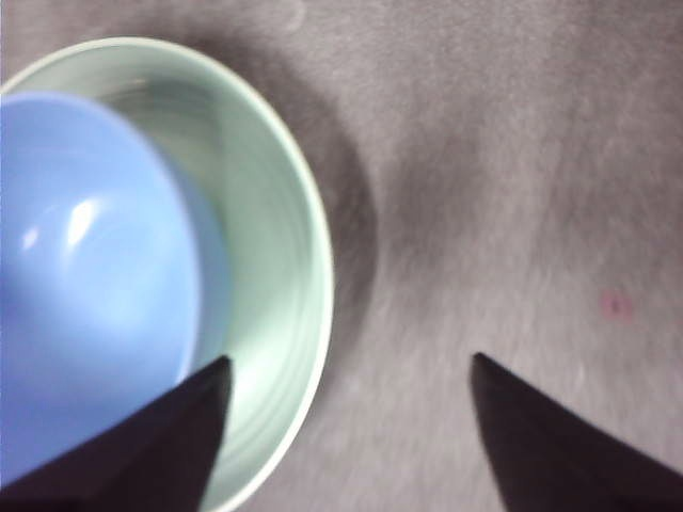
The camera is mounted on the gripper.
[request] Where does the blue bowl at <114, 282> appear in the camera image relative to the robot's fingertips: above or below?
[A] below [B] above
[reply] B
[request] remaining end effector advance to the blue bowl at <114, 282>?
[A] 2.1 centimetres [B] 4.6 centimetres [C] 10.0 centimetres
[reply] C
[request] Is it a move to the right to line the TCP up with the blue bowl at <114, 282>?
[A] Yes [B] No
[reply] B
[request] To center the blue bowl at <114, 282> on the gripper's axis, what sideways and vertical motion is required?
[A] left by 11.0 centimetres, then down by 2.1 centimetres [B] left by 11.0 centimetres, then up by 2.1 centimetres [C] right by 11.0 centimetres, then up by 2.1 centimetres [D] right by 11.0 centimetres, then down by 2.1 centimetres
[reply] A
